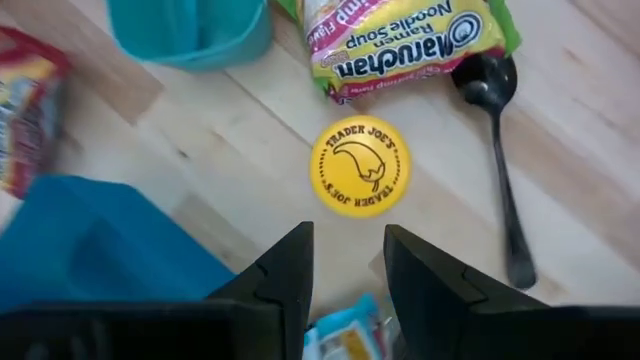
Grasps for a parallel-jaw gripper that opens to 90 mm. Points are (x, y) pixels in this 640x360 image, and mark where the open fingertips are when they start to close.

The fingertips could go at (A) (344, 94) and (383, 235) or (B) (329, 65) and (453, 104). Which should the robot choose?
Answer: A

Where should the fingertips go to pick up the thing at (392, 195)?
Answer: [[301, 144], [421, 188]]

